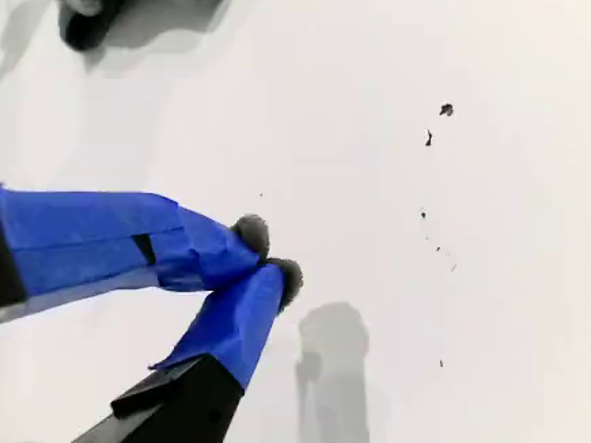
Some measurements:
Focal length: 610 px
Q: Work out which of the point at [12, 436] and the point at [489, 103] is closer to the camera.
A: point at [489, 103]
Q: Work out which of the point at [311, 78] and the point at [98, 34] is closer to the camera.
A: point at [311, 78]
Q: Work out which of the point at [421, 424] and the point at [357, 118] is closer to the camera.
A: point at [421, 424]
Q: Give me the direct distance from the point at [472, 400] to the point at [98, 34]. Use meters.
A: 0.219
